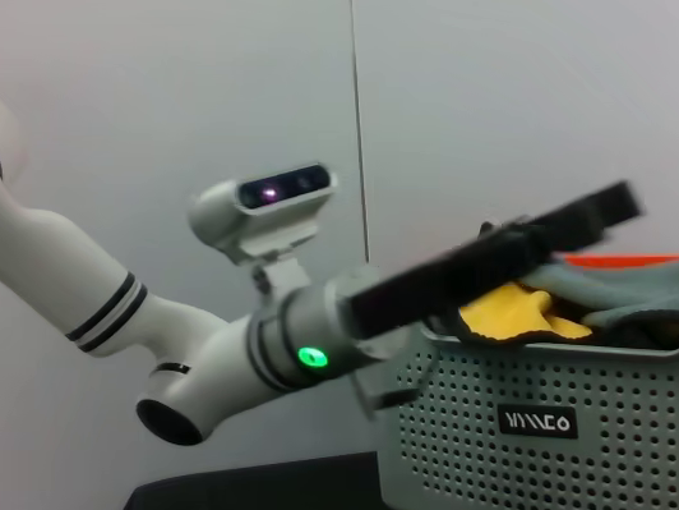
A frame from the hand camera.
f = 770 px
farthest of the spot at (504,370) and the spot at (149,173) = spot at (149,173)
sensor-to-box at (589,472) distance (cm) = 51.0
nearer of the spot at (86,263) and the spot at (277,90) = spot at (86,263)
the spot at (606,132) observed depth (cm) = 79.3
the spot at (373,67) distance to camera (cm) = 74.2
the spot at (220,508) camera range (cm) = 68.4
